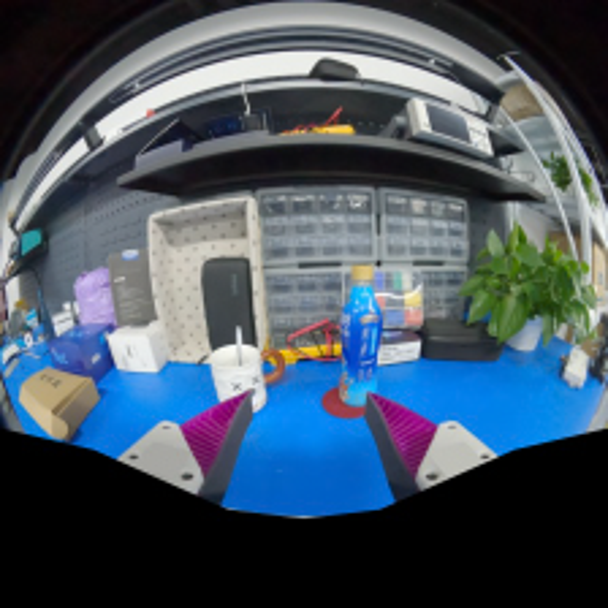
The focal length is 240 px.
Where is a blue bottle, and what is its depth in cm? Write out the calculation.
Pixel: (359, 329)
Edges: (343, 337), (378, 337)
Apparent span = 378 - 343 = 35 px
Actual span ≈ 5.0 cm
Distance from the camera = focal length × actual span / apparent span = 240 × 5.0 / 35 = 34.3 cm
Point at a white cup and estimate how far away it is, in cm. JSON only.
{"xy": [237, 373], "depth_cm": 31.4}
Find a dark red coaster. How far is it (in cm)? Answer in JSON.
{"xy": [337, 405], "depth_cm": 35.9}
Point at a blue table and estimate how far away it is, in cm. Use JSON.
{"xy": [305, 457], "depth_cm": 26.1}
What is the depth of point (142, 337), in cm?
42.5
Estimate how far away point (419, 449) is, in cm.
7.7
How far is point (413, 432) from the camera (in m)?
0.092
